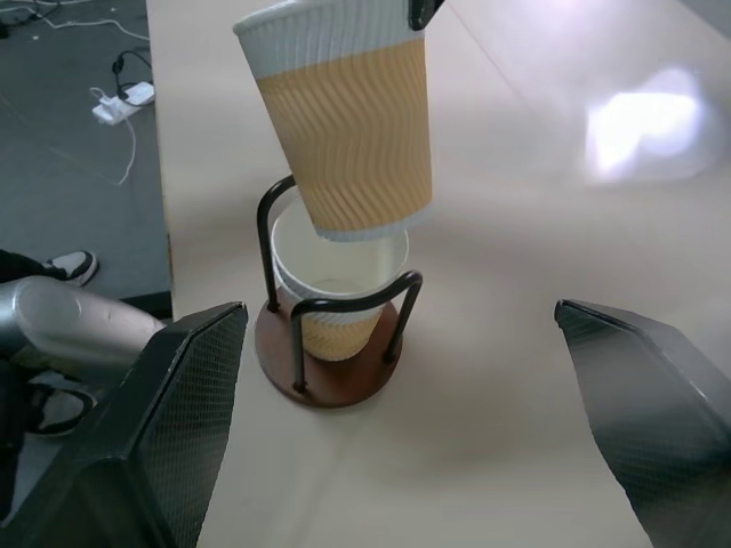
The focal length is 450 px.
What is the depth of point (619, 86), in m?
0.54
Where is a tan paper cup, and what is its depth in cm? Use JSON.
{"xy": [338, 67], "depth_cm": 15.3}
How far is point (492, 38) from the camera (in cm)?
58.1
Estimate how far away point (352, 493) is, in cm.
27.2
